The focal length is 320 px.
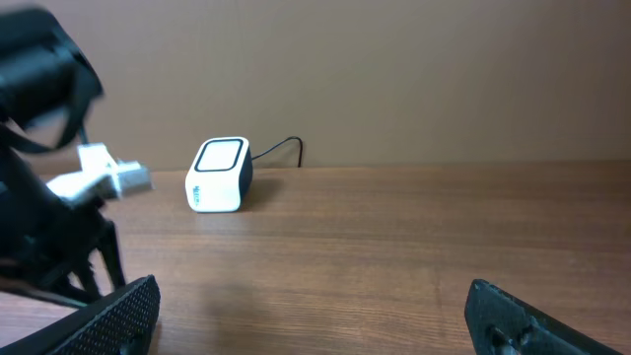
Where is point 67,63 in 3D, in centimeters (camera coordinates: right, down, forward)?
(-16.5, -7.6, 21.3)

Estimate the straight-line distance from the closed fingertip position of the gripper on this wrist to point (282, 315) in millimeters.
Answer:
249

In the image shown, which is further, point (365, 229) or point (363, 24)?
point (363, 24)

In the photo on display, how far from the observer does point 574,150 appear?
1.831 ft

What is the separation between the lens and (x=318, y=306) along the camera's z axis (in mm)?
325

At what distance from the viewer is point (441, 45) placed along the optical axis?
1.686ft

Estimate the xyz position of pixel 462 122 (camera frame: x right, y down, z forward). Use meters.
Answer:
(0.267, -0.095, 0.565)

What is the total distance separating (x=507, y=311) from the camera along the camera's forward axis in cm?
7.5

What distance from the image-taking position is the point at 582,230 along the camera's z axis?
394mm

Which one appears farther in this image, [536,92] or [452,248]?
[536,92]

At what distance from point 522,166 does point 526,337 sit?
0.599 m

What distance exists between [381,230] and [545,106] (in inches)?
14.51

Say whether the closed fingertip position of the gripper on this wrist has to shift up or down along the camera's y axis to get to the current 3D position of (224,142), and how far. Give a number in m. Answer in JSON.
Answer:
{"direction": "up", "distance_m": 0.095}

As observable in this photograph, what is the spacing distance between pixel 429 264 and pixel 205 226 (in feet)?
1.044

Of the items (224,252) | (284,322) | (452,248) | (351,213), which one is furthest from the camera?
(351,213)

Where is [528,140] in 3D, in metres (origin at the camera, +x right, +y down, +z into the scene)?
(0.384, -0.064, 0.563)

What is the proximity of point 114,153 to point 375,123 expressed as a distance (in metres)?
0.568

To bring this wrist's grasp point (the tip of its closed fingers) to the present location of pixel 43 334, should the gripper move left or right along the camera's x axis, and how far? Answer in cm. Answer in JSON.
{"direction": "left", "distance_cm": 5.1}

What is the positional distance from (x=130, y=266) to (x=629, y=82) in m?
0.785

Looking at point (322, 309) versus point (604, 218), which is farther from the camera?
point (604, 218)

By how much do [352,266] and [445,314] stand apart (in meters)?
0.110

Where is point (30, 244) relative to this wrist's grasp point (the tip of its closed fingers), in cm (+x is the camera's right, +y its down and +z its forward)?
(-18.0, 0.8, 10.7)

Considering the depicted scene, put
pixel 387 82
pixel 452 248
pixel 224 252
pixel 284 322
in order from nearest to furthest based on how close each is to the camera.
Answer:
pixel 284 322, pixel 452 248, pixel 224 252, pixel 387 82

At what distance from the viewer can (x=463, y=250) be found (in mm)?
380

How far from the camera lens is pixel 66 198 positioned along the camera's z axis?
22.9 centimetres

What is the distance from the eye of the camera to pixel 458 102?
21.65 inches

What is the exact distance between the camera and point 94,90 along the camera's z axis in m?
0.231
